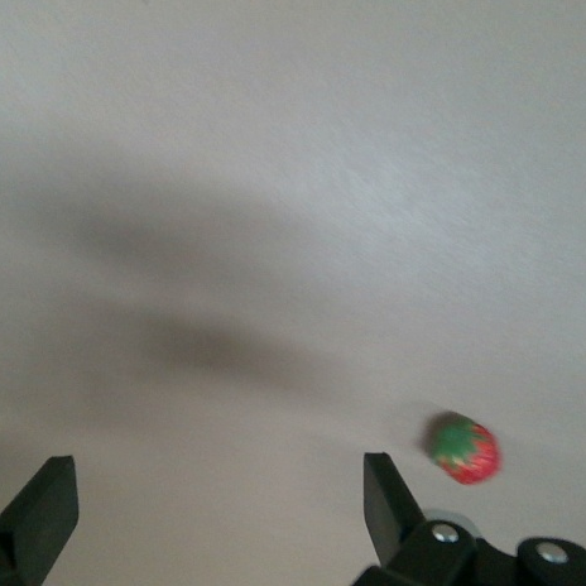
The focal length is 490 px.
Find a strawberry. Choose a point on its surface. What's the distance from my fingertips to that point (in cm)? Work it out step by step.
Where the fingertips would meet: at (221, 462), depth ≈ 16.4 cm
Strawberry: at (465, 447), depth ≈ 23.9 cm
Forward = object depth − fingertip depth = 23.9 − 16.4 = 7.5 cm
Right of the fingertips ≈ 11.5 cm
Down from the fingertips ≈ 2.0 cm
Total distance = √(forward² + right² + down²) = √(7.5² + 11.5² + 2.0²) = 13.9 cm
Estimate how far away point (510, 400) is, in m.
0.255
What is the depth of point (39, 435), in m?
0.268
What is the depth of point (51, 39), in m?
0.231
